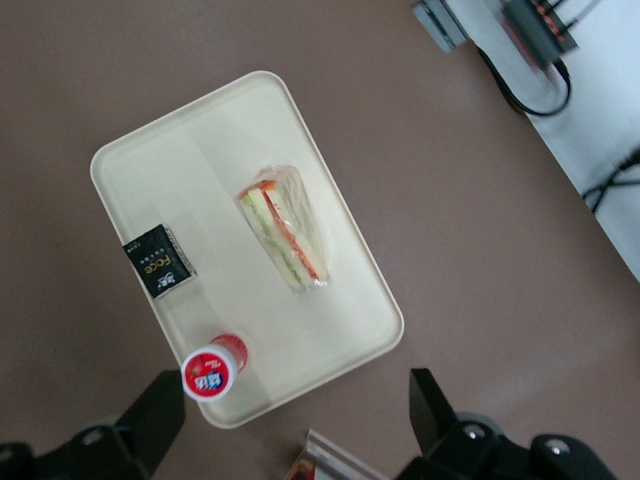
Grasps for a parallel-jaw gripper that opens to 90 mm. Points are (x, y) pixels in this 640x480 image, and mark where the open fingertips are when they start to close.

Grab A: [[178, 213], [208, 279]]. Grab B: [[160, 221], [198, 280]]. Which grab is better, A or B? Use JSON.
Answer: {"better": "B", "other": "slips"}

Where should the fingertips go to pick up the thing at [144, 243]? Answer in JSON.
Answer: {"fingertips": [[135, 282], [191, 240]]}

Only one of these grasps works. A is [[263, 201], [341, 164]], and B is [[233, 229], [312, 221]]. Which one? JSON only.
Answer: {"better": "B", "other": "finger_hits_object"}

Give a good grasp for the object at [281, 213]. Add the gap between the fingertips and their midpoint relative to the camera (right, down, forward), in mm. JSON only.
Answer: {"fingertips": [[231, 232], [310, 196]], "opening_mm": 89, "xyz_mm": [-54, -27, 396]}

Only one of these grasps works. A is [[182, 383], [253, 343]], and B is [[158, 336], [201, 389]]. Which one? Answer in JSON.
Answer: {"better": "A", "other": "finger_hits_object"}

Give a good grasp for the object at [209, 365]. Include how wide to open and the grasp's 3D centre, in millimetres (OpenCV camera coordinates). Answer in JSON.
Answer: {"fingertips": [[193, 339], [242, 387]], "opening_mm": 74, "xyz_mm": [-116, 134, 418]}

